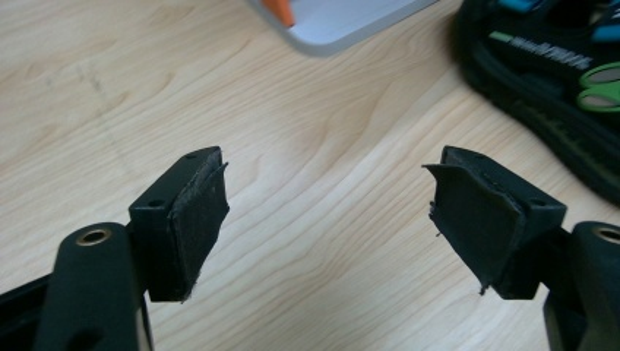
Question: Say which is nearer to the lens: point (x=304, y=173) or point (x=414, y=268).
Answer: Point (x=414, y=268)

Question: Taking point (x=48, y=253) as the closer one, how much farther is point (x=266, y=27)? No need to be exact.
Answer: 9 centimetres

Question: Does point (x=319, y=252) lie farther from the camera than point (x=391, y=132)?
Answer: No

